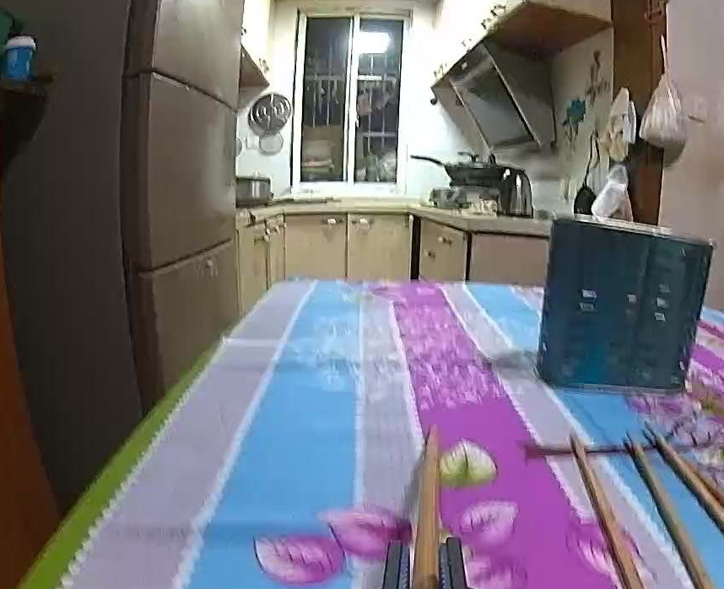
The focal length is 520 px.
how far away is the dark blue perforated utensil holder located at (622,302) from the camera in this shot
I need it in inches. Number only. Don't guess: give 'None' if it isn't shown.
15.2
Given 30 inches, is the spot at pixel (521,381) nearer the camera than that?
Yes
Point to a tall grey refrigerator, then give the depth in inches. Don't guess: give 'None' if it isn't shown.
(170,139), 35.2 inches
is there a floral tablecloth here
Yes
